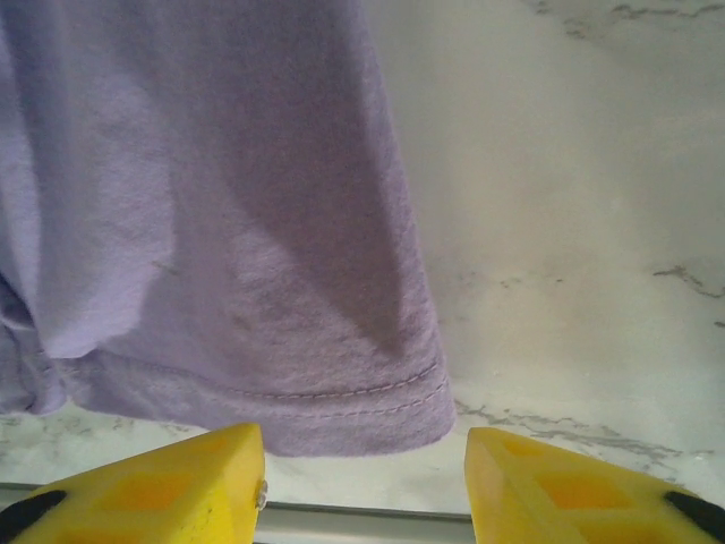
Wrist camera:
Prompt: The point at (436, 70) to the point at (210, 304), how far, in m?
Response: 0.077 m

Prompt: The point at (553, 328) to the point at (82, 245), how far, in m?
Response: 0.116 m

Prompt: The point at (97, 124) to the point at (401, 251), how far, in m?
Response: 0.072 m

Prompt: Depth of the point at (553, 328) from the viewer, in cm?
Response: 10.1 cm

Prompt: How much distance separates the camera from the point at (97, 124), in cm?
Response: 9.7 cm

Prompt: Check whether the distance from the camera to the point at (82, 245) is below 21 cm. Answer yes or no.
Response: yes

